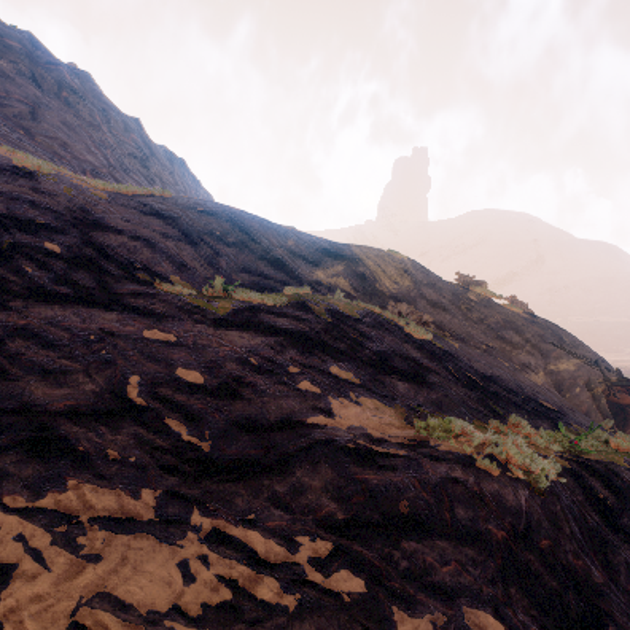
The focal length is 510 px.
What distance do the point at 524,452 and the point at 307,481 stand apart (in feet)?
10.1

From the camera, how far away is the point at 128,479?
4.96m

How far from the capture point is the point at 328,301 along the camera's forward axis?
11.1m

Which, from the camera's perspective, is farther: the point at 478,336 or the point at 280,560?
the point at 478,336

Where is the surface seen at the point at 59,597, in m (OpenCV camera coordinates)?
(-1.88, 2.08, 3.44)

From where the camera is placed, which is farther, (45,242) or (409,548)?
(45,242)

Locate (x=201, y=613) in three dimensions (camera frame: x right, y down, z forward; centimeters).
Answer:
(-86, 227, 358)

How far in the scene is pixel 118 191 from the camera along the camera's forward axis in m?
14.6

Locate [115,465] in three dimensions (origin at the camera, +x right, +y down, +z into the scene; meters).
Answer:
(-2.12, 1.61, 5.15)

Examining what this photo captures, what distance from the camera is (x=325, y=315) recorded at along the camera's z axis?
10.2 meters

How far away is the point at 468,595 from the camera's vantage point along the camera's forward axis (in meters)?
4.60

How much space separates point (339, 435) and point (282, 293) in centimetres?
547

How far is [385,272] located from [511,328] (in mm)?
4983

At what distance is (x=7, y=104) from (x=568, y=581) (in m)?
30.3

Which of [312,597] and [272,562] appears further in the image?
[272,562]

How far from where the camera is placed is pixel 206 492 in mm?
5048

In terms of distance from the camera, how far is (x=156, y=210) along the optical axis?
13.4 metres

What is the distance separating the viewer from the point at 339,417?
6882 mm

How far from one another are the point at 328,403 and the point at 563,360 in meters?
13.6

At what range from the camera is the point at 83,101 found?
104 feet

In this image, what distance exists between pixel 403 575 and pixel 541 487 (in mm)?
2478

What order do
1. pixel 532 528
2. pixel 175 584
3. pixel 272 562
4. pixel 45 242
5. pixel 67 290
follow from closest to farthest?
pixel 175 584 → pixel 272 562 → pixel 532 528 → pixel 67 290 → pixel 45 242

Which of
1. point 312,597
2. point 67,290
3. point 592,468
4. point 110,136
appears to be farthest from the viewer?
point 110,136
